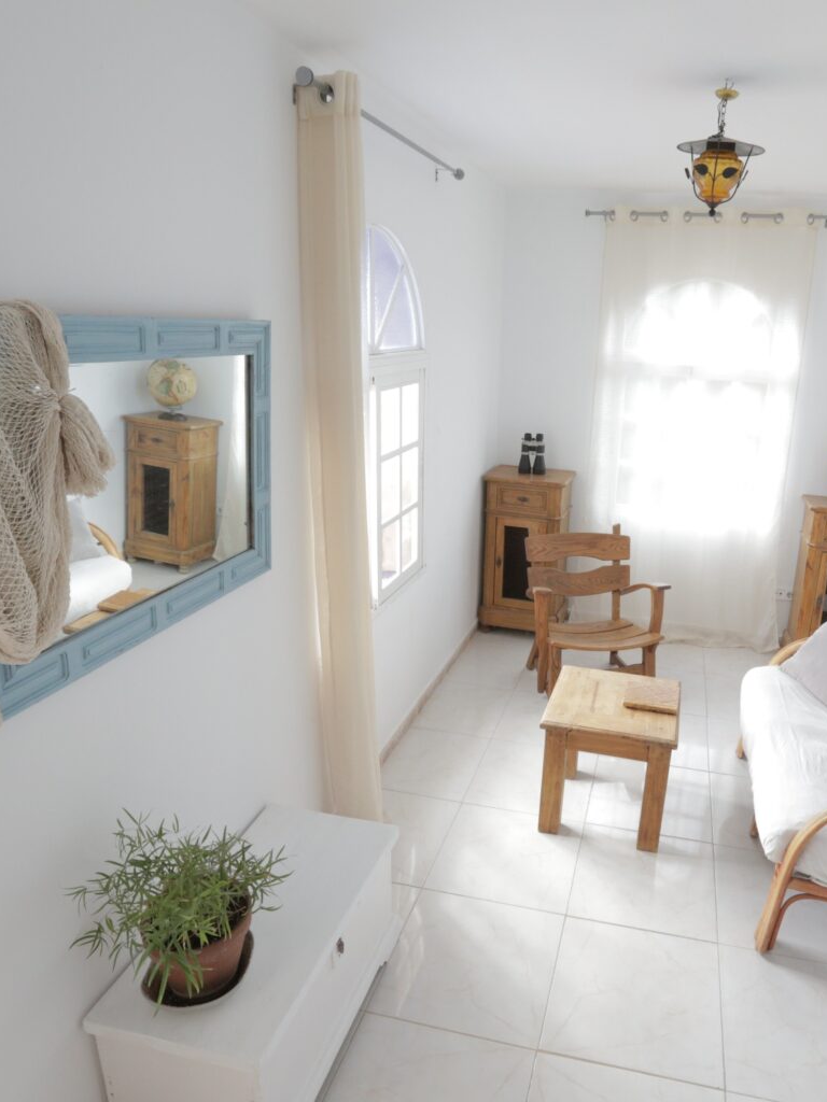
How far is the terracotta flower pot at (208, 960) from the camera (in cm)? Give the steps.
Opposite edges: (146, 992), (251, 936)
Physical size ≈ 25.5 cm
Size in pixels = sqrt((251 - 146)^2 + (992 - 936)^2) = 119 px
Focal length ≈ 860 px
Depth = focal length * physical size / size in pixels = 860 * 25.5 / 119 = 184.3 cm
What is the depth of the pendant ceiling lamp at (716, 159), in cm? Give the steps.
Opposite edges: (729, 84), (711, 217)
Physical size ≈ 39.1 cm
Size in pixels = sqrt((729 - 711)^2 + (217 - 84)^2) = 134 px
Depth = focal length * physical size / size in pixels = 860 * 39.1 / 134 = 250.9 cm
